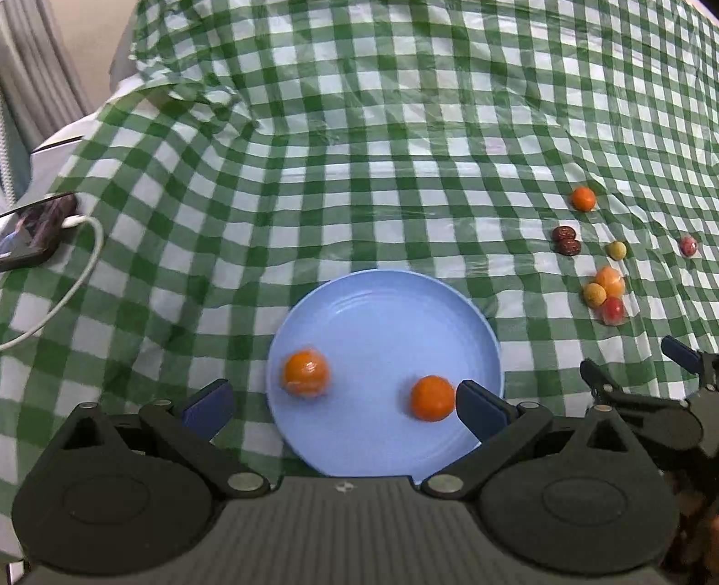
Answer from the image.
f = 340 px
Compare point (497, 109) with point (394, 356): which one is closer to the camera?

Point (394, 356).

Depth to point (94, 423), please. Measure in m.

0.066 meters.

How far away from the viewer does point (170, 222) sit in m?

0.317 meters.

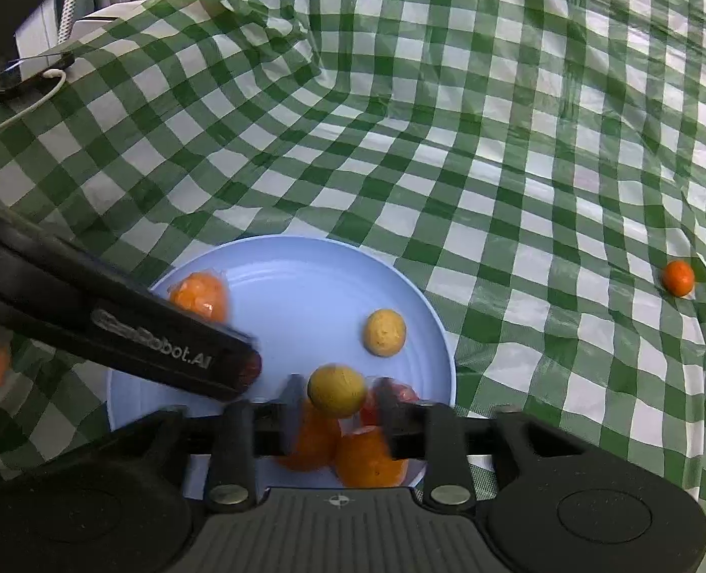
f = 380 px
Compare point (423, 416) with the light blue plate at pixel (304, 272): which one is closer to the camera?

Point (423, 416).

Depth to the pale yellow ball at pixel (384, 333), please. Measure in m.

0.216 meters.

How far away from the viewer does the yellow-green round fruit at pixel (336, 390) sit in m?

0.134 meters.

